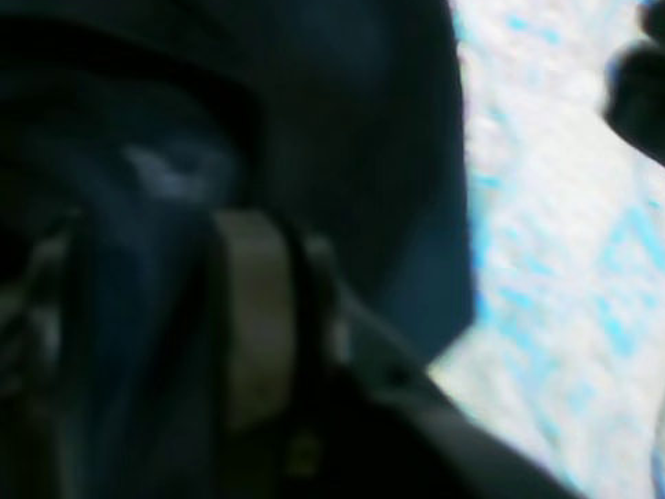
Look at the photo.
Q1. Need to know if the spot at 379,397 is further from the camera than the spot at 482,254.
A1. Nope

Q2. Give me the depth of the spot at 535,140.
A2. 43.4 cm

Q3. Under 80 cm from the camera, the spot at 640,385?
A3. Yep

